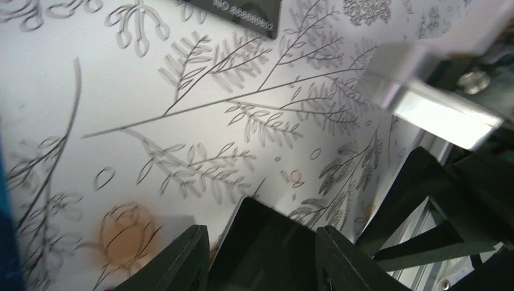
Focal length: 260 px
The remaining forward travel before the fingers are even with the black card at pixel (x=252, y=13) is 5 cm.
Lining up the fingers on the black card at pixel (x=252, y=13) means moving them 0 cm to the left and 7 cm up.
